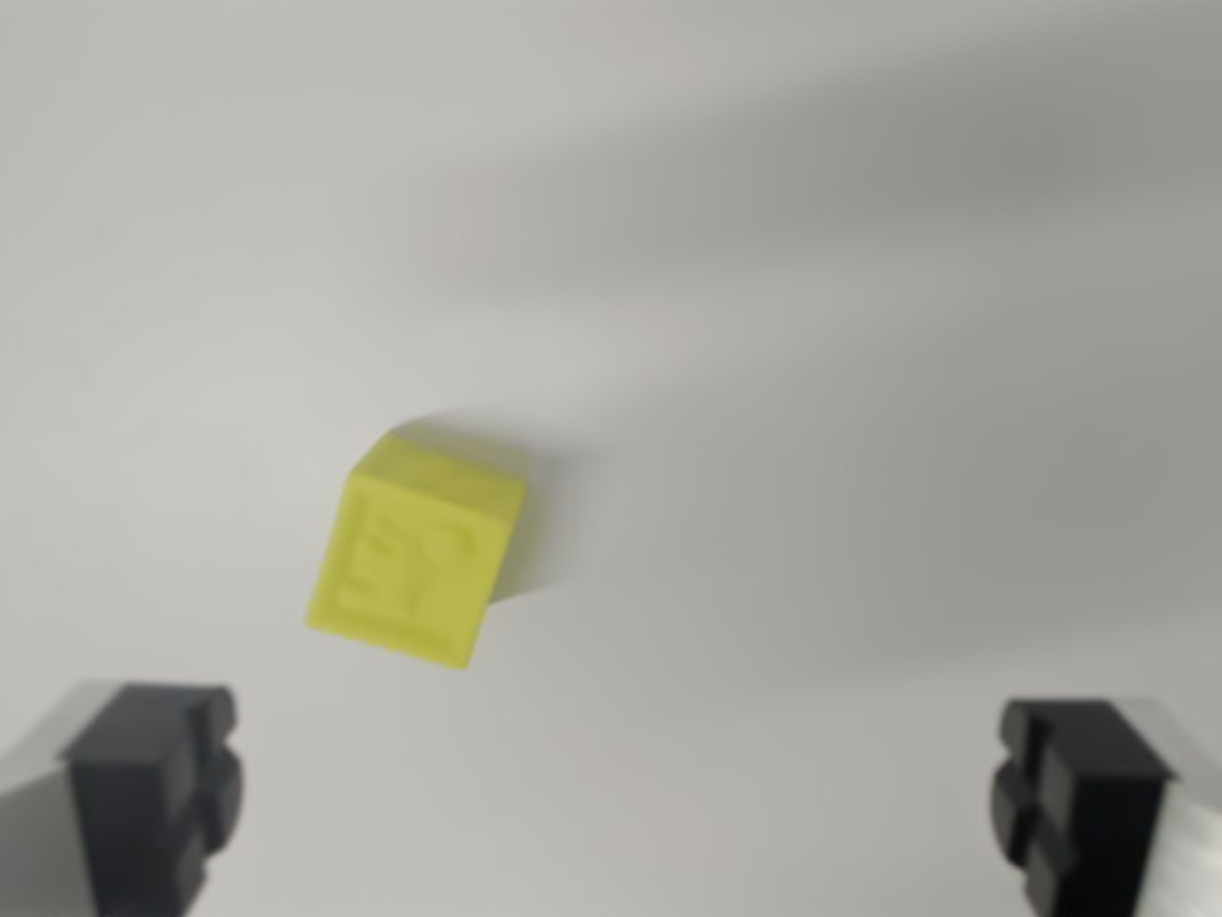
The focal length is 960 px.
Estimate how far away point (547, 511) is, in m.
0.357
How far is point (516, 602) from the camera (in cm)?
36.5
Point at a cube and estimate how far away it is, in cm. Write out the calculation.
Pixel: (426, 520)
Opposite edges: (383, 646), (447, 455)
Size in pixels = √((447 - 383)² + (646 - 455)²) = 201 px
Real size ≈ 7.0 cm
Distance from the camera = focal length × real size / size in pixels = 960 × 7.0 / 201 = 33.4 cm
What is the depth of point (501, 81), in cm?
32.1
